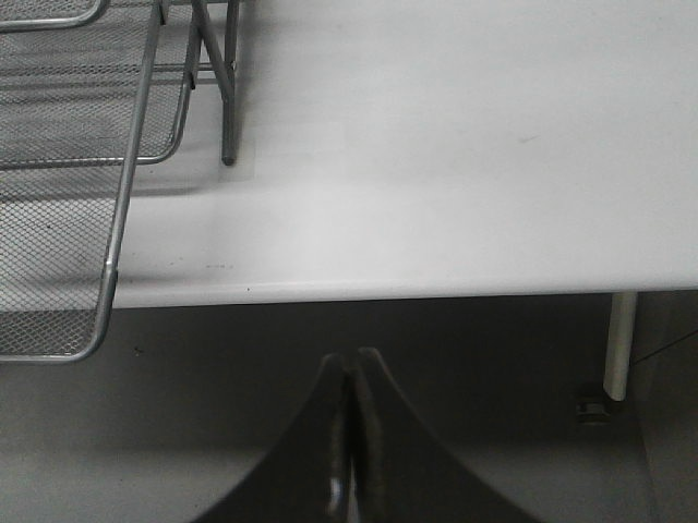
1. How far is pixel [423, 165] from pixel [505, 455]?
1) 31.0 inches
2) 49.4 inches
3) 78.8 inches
1
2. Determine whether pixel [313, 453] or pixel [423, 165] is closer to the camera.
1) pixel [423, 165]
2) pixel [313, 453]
2
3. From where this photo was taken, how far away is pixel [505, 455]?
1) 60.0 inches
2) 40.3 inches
2
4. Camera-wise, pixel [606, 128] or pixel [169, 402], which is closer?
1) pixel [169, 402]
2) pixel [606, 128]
2
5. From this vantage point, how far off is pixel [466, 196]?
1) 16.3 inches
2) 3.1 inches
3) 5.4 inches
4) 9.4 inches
1
